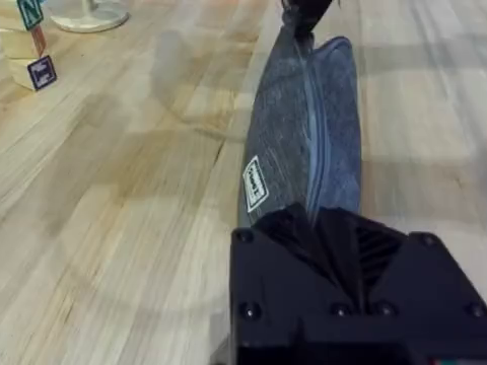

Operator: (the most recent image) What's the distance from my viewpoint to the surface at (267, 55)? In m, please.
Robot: Looks like 0.458m.
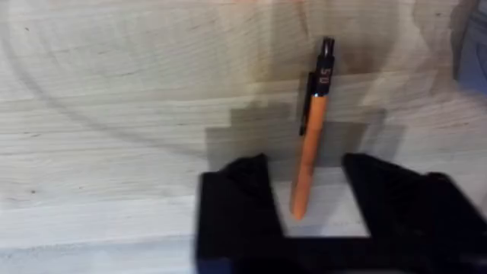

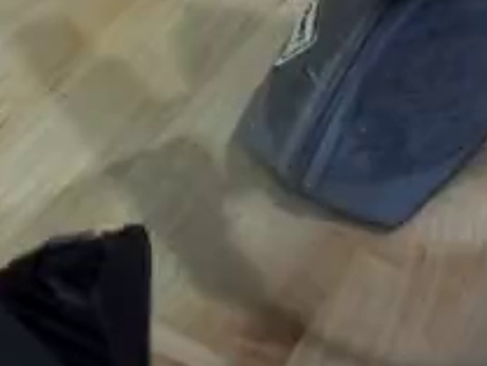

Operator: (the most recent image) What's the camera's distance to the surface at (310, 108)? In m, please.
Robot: 0.307m from the camera.
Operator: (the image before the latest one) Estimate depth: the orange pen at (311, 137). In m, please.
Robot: 0.188m.
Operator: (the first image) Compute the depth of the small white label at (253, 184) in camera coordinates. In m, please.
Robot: The small white label at (253, 184) sits about 0.229m away.
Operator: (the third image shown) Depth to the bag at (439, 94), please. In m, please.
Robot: The bag at (439, 94) sits about 0.324m away.
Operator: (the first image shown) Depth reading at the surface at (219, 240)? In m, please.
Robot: I'd say 0.267m.
